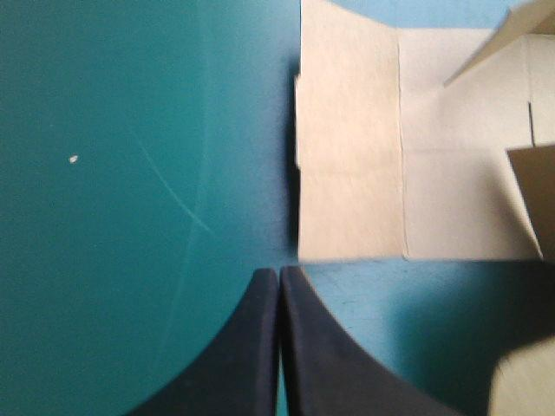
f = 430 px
Depth of the spot at column 478, row 150 from the viewer? Round it. The depth is 34 centimetres.
please estimate depth for the spot at column 506, row 39
Round it. Close to 33 centimetres.
The spot at column 187, row 90 — depth? Round it. 34 centimetres, roughly.
